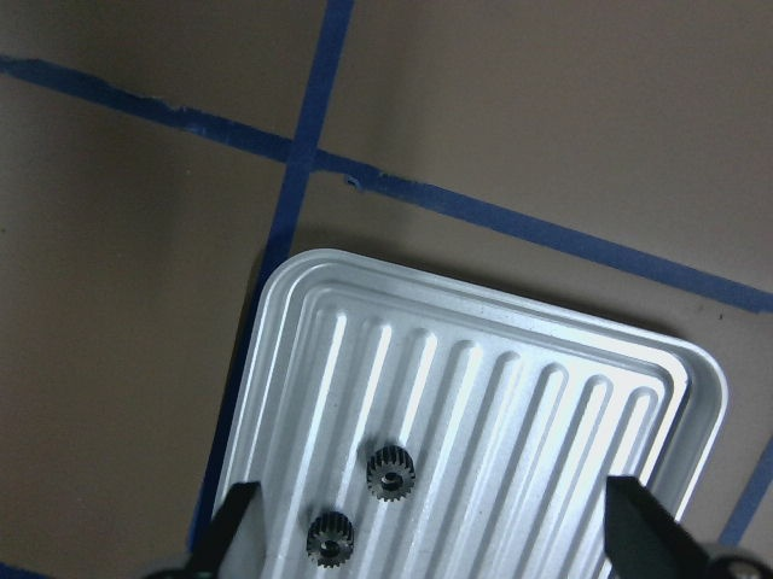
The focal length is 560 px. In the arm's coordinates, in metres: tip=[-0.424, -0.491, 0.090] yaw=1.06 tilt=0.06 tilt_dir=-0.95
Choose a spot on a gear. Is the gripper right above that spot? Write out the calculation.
Gear: at (390, 465)
Spot straight below the gripper: (421, 387)
Error right in the image ~ -0.014 m
Error up in the image ~ -0.032 m
Image right, in the arm's axes = (cos(yaw), sin(yaw)) = (cos(1.06), sin(1.06)) = (0.489, 0.872)
Image up, in the arm's axes = (-sin(yaw), cos(yaw)) = (-0.872, 0.489)
Move = error right * image right + error up * image up = -0.014 * (0.489, 0.872) + (-0.032) * (-0.872, 0.489) = (0.021, -0.028) m
Target = tip + move = (-0.424, -0.491) + (0.021, -0.028) = (-0.403, -0.519) m
Distance to move = sqrt(0.021**2 + (-0.028)**2) = 0.035 m
Lined up (within 0.02 m)? 0.035 >= 0.02, so no
